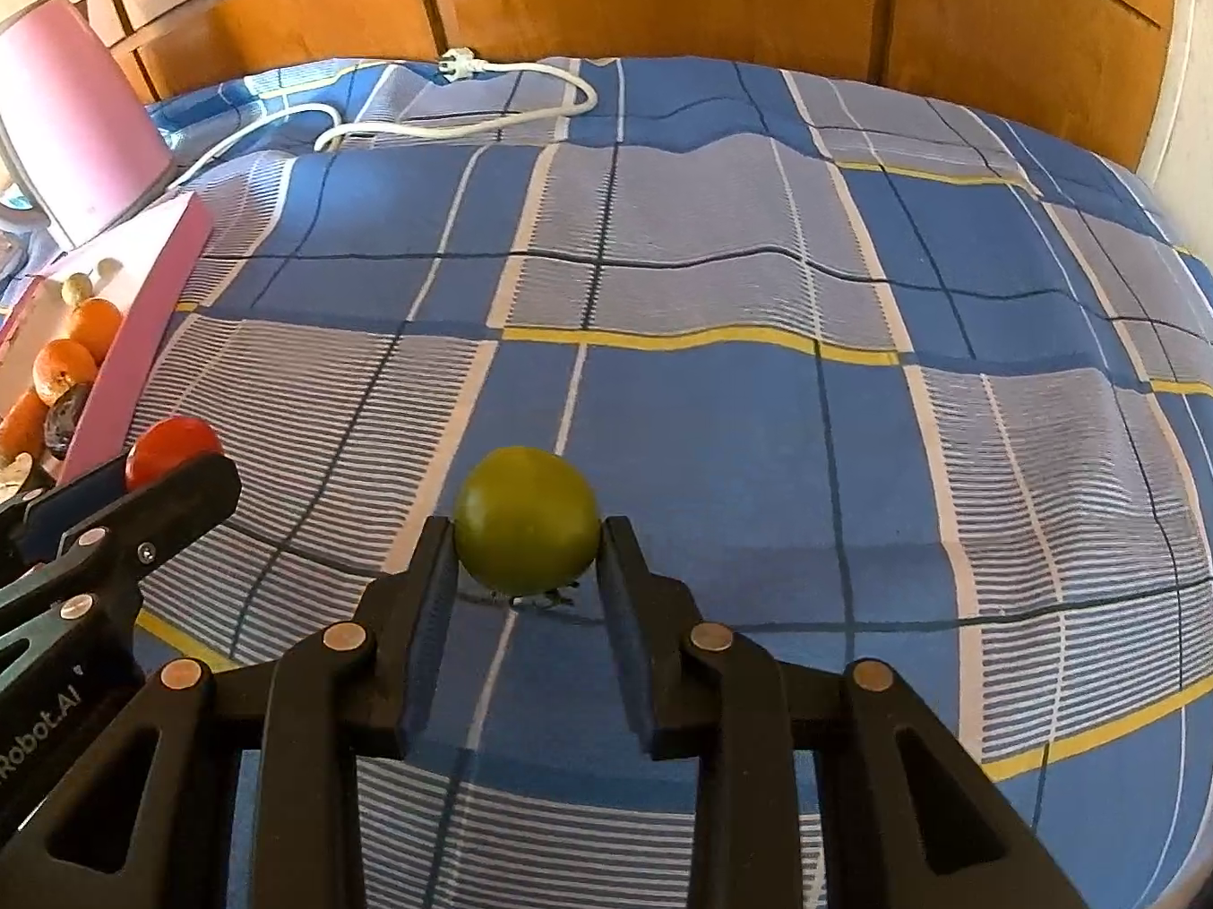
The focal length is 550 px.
- Is it accurate to tell a viewer of this photo that the tomato located at (176,440) sits on the left side of the green fruit located at (525,512)?
= yes
- In a per-half count of items, which half's total, left or right, does the tomato located at (176,440) add to?
= left
- If things can only be pushed leftward in the camera's view, which of the green fruit located at (525,512) or the dark round fruit located at (62,420) should be pushed to widen the gap between them?
= the dark round fruit
